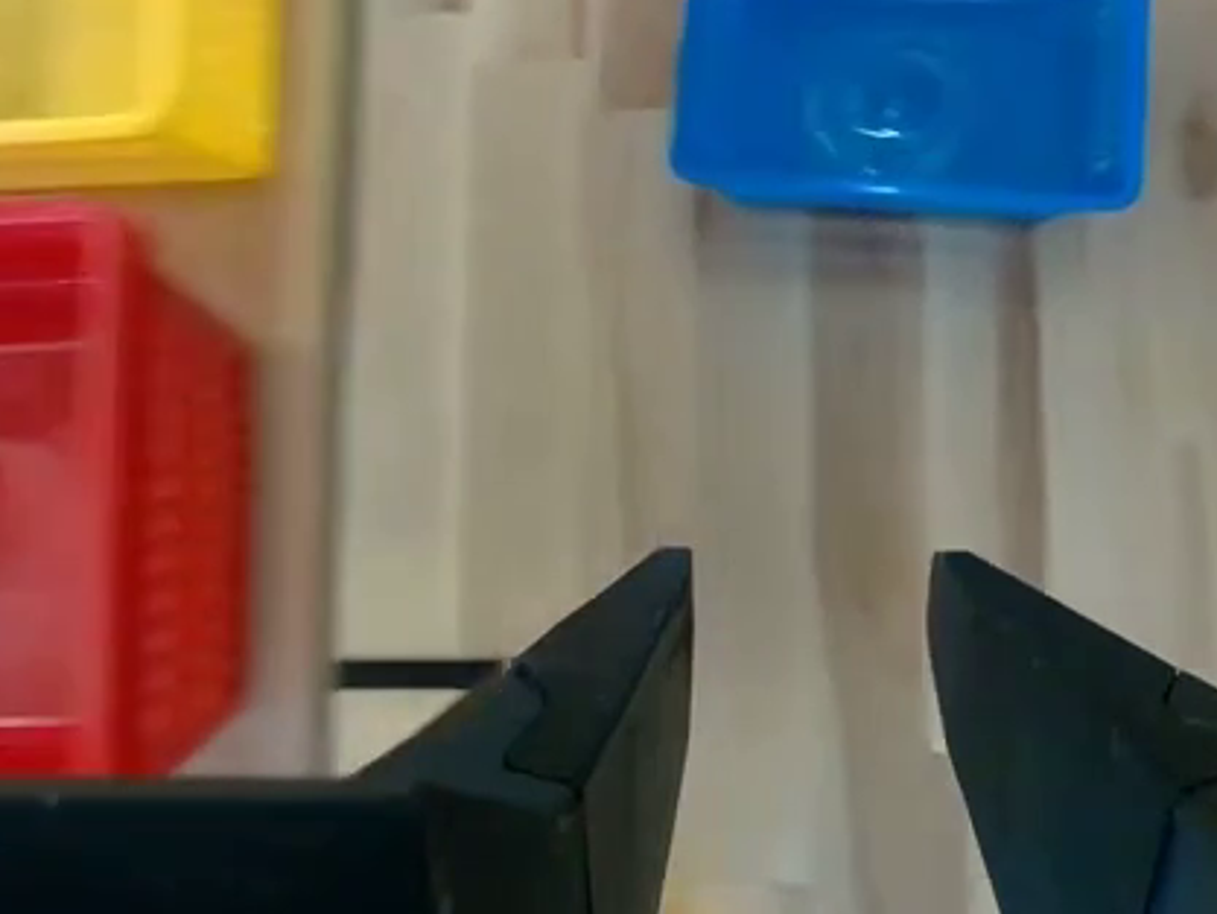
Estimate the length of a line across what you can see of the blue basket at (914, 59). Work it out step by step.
Physical size ≈ 15.6 cm
Edge pixels: (683, 40), (1146, 61)
Apparent size = √((1146 − 683)² + (61 − 40)²) = 463 px
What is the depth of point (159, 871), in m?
0.03
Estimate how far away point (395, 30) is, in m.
0.39
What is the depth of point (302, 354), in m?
0.22
